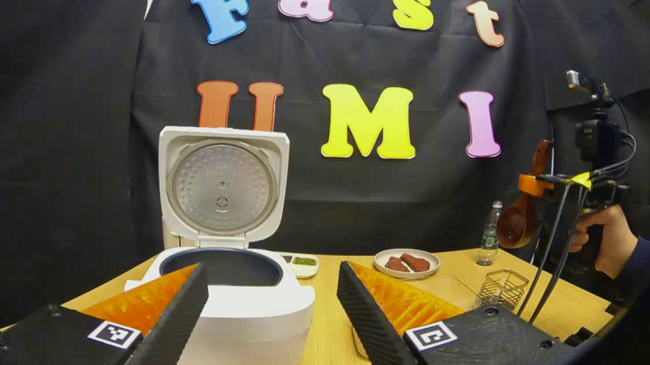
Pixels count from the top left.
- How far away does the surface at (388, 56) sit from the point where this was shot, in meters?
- 0.97 m.
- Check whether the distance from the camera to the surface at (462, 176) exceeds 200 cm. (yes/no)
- No.
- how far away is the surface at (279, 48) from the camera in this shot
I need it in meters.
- 0.93 m.
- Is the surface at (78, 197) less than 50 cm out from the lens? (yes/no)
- No.
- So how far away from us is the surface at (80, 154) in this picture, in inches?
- 25 in.
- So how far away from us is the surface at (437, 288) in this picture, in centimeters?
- 63 cm.
